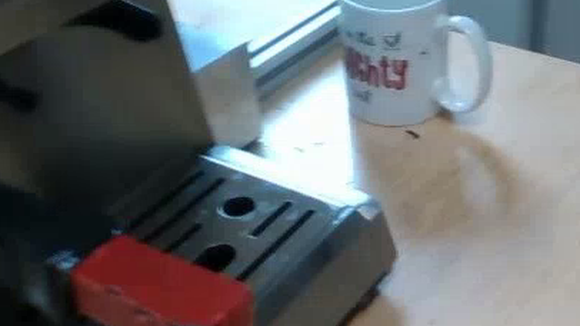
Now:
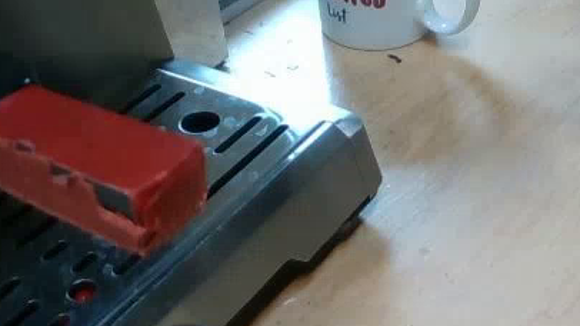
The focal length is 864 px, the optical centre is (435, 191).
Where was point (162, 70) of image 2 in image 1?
[204, 157]
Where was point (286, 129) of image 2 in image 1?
[313, 213]
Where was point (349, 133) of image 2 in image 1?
[369, 216]
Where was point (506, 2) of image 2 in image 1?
[517, 79]
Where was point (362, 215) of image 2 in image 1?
[379, 287]
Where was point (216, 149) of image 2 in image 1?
[252, 232]
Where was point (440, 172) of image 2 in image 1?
[451, 245]
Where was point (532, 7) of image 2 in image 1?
[540, 85]
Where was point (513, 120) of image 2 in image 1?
[518, 196]
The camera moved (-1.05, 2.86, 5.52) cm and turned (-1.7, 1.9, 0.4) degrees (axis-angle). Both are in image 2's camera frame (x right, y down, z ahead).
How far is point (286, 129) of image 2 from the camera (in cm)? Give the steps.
Match in image 1: (313, 213)
Lens distortion: small
Corrected for the turn = (313, 213) rotated by (1.7, -1.9, -0.4) degrees = (284, 188)
Parallax in y = 188 - 129 = 59 px
Pixels from centre = 188 - 191 = -3 px
Depth = (focal length * move down - pixels from centre * move ahead) / parallax = (864 * 2.86 - (-3) * 5.52) / 59 = (2471.04 - (-16.56)) / 59 = 2487.6 / 59 = 42.2 cm
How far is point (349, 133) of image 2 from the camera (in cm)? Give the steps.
Match in image 1: (369, 216)
Lens distortion: small
Corrected for the turn = (369, 216) rotated by (1.7, -1.9, -0.4) degrees = (340, 191)
Parallax in y = 191 - 133 = 58 px
Pixels from centre = 191 - 191 = 0 px
Depth = (focal length * move down - pixels from centre * move ahead) / parallax = (864 * 2.86 - 0 * 5.52) / 58 = (2471.04 - 0) / 58 = 2471.04 / 58 = 42.6 cm
